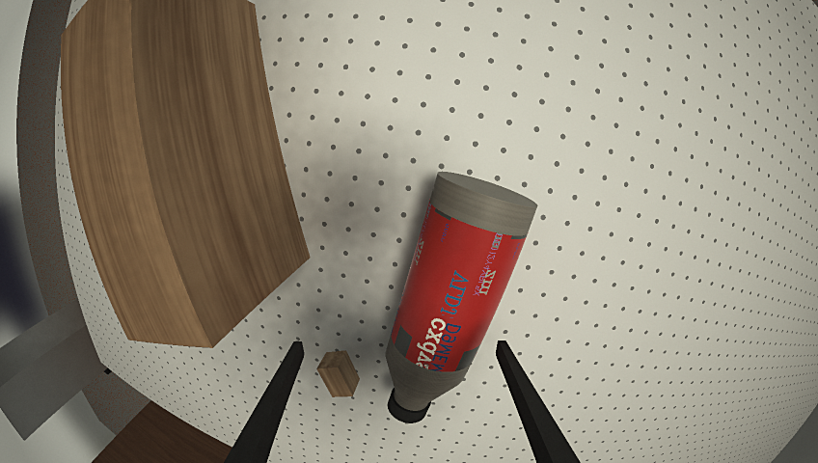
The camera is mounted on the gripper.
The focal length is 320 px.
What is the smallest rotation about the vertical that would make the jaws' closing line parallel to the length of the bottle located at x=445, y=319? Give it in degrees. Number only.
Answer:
76
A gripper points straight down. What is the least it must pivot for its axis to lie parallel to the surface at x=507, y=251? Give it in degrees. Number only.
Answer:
54
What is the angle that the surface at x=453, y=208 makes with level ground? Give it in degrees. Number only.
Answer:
34
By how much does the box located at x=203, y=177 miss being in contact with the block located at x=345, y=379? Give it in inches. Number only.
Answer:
3.2
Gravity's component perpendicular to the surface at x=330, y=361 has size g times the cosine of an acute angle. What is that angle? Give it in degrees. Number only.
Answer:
90
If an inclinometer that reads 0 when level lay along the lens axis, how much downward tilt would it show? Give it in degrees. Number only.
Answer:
71
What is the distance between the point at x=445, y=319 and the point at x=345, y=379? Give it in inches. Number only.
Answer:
4.7
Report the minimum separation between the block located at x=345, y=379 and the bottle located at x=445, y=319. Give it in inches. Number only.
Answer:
1.2
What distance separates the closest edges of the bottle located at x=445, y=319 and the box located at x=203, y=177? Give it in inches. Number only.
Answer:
2.8
